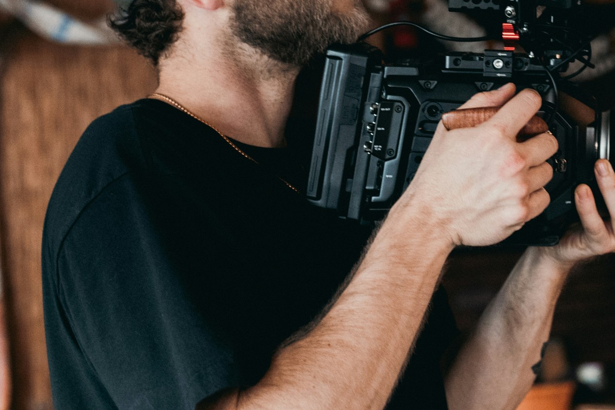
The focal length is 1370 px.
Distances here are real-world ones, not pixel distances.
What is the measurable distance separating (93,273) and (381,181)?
0.27 m

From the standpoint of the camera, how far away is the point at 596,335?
5.13m

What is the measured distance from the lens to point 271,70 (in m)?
1.25

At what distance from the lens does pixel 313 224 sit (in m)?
1.23

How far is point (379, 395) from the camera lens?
1.04 metres

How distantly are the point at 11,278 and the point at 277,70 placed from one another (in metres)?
2.58

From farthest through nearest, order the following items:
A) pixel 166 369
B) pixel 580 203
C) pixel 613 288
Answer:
pixel 613 288
pixel 580 203
pixel 166 369

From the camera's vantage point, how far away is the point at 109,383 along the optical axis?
105 cm

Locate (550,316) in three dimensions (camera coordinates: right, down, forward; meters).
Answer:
(0.25, 0.12, 1.41)

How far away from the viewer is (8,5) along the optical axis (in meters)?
3.51

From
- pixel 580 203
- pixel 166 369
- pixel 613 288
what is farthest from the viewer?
pixel 613 288

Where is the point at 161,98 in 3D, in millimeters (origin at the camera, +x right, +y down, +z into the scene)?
(-129, -95, 1230)

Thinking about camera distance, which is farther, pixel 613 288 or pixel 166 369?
pixel 613 288

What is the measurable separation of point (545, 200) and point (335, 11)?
0.27 meters

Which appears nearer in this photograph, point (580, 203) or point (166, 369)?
point (166, 369)

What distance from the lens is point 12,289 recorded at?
3.70m

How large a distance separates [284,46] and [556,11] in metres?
0.24

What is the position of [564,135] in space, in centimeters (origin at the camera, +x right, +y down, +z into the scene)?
(23, -6, 119)

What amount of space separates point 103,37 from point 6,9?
0.25 m

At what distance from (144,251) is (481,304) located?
3.92m

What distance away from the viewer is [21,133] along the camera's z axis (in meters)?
3.65

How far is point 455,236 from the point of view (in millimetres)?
1093

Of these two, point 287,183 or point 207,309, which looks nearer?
point 207,309
